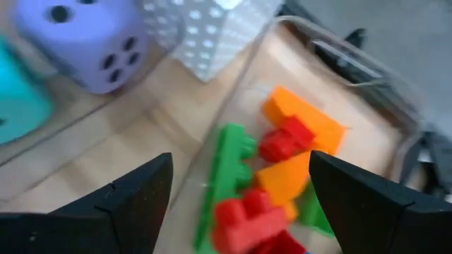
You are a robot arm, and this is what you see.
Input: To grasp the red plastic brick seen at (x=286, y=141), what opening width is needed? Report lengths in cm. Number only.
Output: 3.1
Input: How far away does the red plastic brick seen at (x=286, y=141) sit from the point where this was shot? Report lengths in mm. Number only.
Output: 229
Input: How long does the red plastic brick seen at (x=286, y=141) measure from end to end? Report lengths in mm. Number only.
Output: 54
